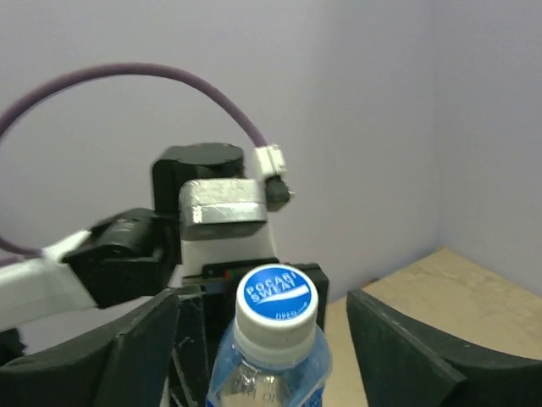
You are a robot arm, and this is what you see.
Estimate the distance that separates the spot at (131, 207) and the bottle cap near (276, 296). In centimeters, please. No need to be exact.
59 centimetres
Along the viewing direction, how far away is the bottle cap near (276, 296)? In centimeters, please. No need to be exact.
13 centimetres
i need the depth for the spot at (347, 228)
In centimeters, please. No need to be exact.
85 centimetres
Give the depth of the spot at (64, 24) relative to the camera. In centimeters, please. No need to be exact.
55 centimetres
